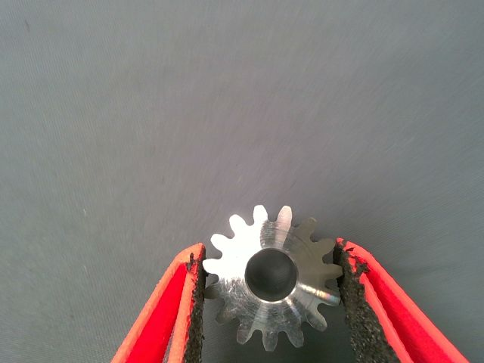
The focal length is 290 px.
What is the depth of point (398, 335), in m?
0.07
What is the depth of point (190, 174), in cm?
13.2
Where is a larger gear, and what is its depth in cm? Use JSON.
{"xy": [273, 274], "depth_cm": 8.9}
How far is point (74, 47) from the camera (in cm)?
15.1
